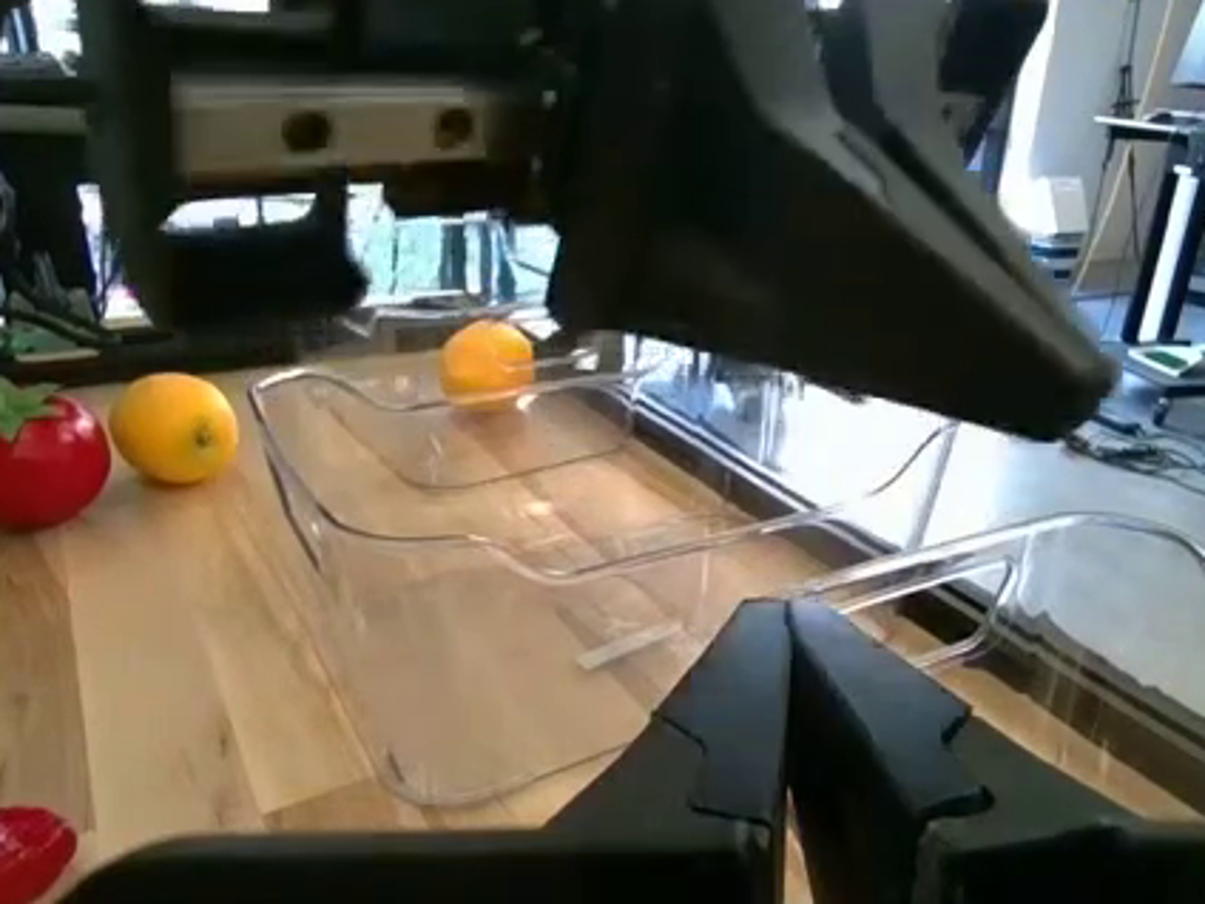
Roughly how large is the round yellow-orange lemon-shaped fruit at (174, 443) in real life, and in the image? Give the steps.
Physical size ≈ 6.0 cm
Opposite edges: (174, 373), (174, 484)
Size in the image = 484 − 373 = 111 px
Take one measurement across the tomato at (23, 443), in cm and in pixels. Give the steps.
Physical size ≈ 6.8 cm
Opposite edges: (10, 527), (33, 387)
Size in the image = √((33 − 10)² + (527 − 387)²) = 142 px
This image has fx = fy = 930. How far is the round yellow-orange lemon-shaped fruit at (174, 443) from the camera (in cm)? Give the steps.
Depth = focal length × physical size / size in the image = 930 × 6.0 / 111 = 50.3 cm
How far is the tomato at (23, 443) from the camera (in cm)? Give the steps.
Depth = focal length × physical size / size in the image = 930 × 6.8 / 142 = 44.5 cm
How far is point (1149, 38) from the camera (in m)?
5.165
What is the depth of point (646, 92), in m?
0.126
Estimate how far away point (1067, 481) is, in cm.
290.2
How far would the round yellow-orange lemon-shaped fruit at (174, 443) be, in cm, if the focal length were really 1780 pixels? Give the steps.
Depth = focal length × physical size / size in the image = 1780 × 6.0 / 111 = 96.2 cm
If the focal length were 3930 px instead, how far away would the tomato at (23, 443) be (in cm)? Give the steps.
Depth = focal length × physical size / size in the image = 3930 × 6.8 / 142 = 188.2 cm
